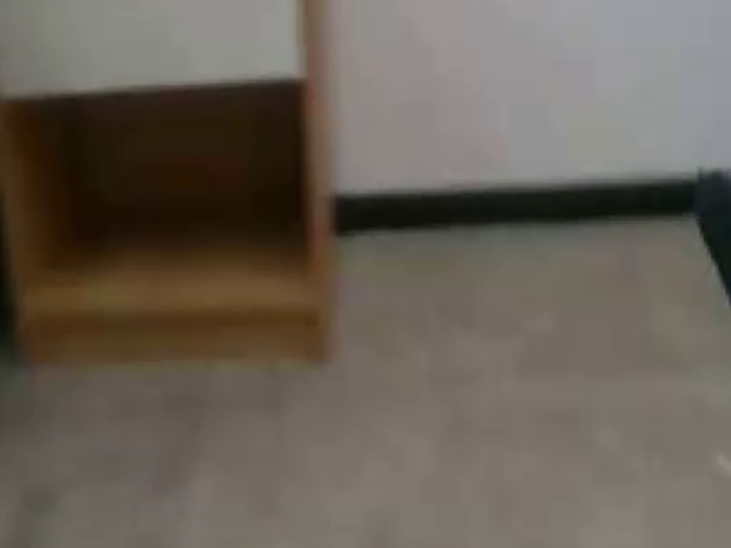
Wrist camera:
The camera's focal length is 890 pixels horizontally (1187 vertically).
What depth does the camera see the spot at pixel column 693, row 270 at?
A) 126 cm
B) 67 cm
A) 126 cm
Tell me how far it is between the spot at pixel column 84, row 286 and the spot at pixel column 693, row 270.
A) 49 cm
B) 81 cm
B) 81 cm
Which sits in front relative to the camera, the spot at pixel column 56, row 465 or the spot at pixel column 64, row 230?
A) the spot at pixel column 64, row 230
B) the spot at pixel column 56, row 465
B) the spot at pixel column 56, row 465
depth of the spot at pixel column 583, row 427
A) 98 cm
B) 62 cm
C) 39 cm
D) 156 cm
A) 98 cm
what depth is the spot at pixel column 84, row 286 at
A) 237 cm
B) 112 cm
C) 504 cm
B) 112 cm
